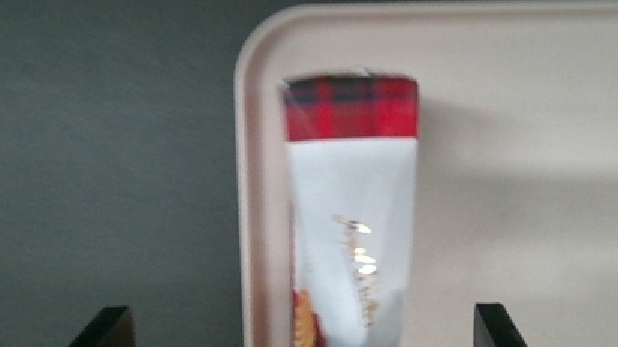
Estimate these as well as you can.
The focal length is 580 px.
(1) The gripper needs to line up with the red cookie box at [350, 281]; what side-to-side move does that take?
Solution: right 15 mm
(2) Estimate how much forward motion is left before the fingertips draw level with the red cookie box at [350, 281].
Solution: about 6 mm
